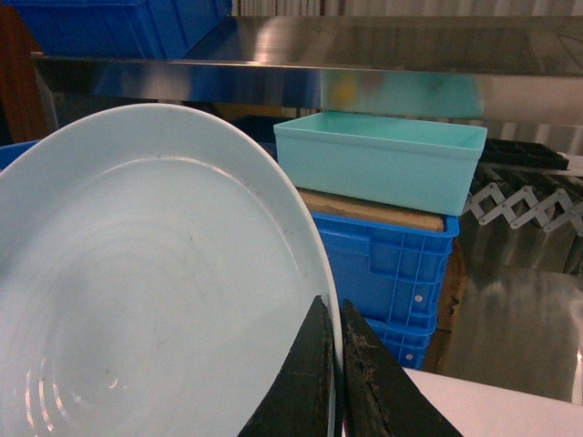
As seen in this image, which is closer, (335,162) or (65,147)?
(65,147)

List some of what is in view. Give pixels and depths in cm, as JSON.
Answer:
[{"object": "blue tray", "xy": [372, 275], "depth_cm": 53.3}]

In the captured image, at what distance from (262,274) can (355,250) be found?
406 millimetres

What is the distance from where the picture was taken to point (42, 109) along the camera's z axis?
3.421 ft

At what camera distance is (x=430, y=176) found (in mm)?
523

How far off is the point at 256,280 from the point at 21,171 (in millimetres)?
105

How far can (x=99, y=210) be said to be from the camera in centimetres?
14.7

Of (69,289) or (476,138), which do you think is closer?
(69,289)

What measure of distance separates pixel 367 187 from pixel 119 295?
0.480m

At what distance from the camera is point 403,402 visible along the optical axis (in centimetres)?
6.5

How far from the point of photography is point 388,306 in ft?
1.789

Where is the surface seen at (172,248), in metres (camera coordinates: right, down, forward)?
(-0.045, 0.008, 0.132)

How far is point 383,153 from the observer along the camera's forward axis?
53.9 centimetres

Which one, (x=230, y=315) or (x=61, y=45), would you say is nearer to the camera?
(x=230, y=315)

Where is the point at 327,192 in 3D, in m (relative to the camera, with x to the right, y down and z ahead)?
(0.053, -0.059, 0.634)

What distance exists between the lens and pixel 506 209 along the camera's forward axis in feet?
4.213

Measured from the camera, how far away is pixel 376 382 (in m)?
0.070
